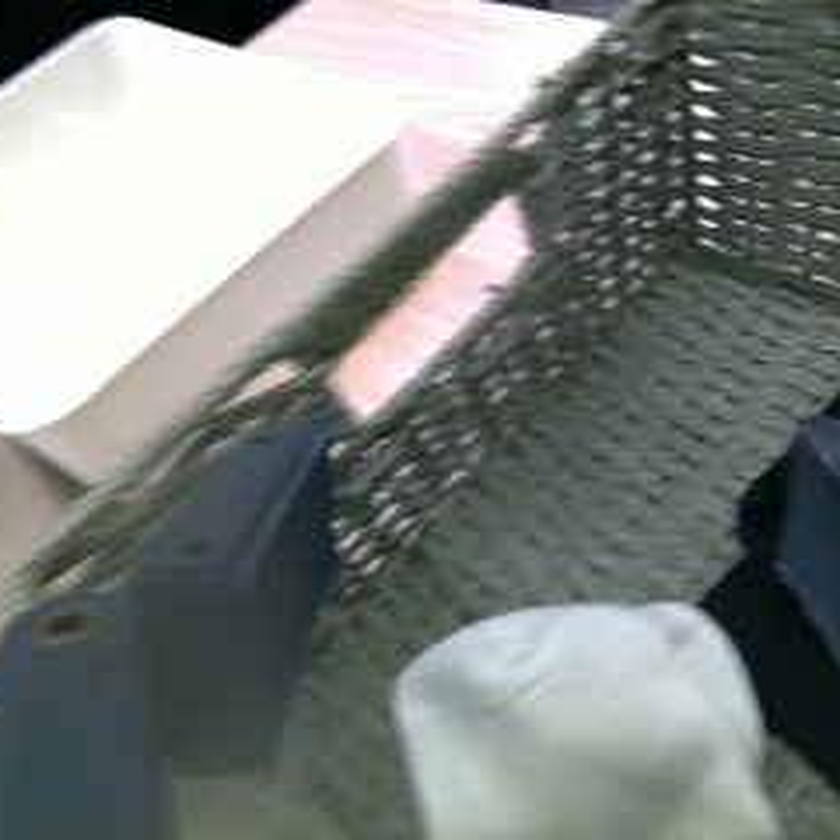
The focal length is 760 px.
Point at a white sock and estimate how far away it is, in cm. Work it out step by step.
Position in the image: (575, 719)
Edges: (397, 721), (761, 721)
Size in pixels = 761 − 397 = 364 px
Physical size ≈ 9.4 cm
Distance from the camera = focal length × physical size ÷ size in pixels = 760 × 9.4 ÷ 364 = 19.6 cm
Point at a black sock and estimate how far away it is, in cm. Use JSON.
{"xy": [785, 673], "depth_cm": 21.1}
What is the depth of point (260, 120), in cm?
41.4
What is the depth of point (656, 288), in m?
0.311
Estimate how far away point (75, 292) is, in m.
0.413
